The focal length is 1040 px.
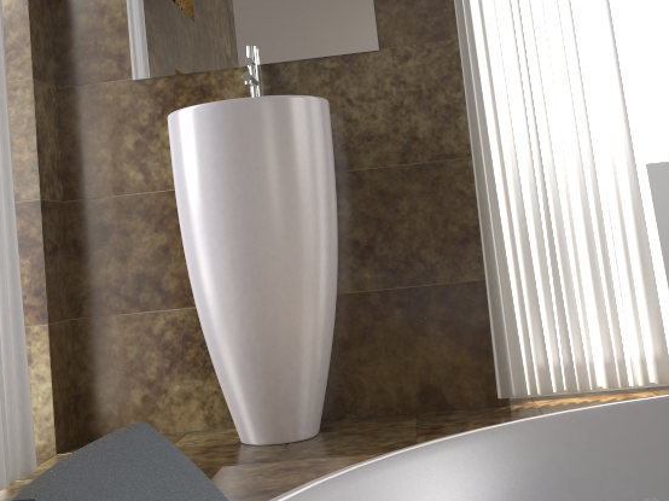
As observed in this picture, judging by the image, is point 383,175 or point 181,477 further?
point 383,175

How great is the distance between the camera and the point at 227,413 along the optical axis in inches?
125

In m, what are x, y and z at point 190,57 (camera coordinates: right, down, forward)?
(-0.44, -0.59, 3.16)

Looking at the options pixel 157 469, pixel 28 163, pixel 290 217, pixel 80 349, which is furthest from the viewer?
pixel 80 349

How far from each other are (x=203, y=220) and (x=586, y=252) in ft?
3.60

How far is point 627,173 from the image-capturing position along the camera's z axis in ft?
9.90

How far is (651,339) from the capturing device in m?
3.01

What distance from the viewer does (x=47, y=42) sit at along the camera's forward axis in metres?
3.15

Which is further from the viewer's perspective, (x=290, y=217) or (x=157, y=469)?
(x=290, y=217)

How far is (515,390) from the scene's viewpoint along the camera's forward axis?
304cm

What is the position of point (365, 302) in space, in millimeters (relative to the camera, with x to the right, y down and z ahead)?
(88, 146, 3130)

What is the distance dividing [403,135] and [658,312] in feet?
2.83

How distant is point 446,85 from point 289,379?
3.25ft

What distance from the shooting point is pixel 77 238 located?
10.5 ft

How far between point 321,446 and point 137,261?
0.84 m

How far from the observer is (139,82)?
3.18m

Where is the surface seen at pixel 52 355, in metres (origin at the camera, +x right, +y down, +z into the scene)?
(-0.80, 0.29, 3.02)

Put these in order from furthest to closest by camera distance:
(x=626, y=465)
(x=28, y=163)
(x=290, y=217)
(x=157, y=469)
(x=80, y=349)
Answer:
(x=80, y=349) → (x=28, y=163) → (x=290, y=217) → (x=626, y=465) → (x=157, y=469)

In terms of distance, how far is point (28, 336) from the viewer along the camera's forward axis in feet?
9.86

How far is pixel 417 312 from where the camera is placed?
3.12m

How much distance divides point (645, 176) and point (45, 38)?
6.03ft

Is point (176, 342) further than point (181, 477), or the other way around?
point (176, 342)

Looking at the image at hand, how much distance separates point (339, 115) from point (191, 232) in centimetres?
63
